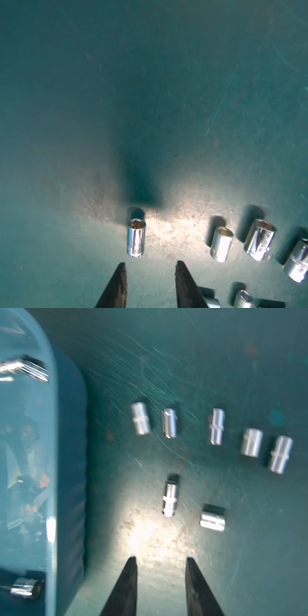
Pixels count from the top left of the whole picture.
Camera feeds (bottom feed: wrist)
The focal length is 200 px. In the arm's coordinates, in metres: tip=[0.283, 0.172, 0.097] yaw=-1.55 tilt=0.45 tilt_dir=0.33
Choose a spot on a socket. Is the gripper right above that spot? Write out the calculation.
Socket: pixel (26, 587)
Spot straight below the gripper: (170, 518)
Offset right in the picture ≈ -0.137 m
Offset up in the picture ≈ -0.068 m
Picture right, in the arm's axes = (cos(yaw), sin(yaw)) = (cos(-1.55), sin(-1.55)) = (0.021, -1.000)
Picture up, in the arm's axes = (-sin(yaw), cos(yaw)) = (1.000, 0.021)
Move = offset right × picture right + offset up × picture up = -0.137 × (0.021, -1.000) + (-0.068) × (1.000, 0.021) = (-0.071, 0.136) m
New position = tip + move = (0.283, 0.172) + (-0.071, 0.136) = (0.212, 0.308) m
Length of the move = √((-0.071)² + 0.136²) = 0.153 m
Lined up (within 0.02 m)? 0.153 ≥ 0.02, so no
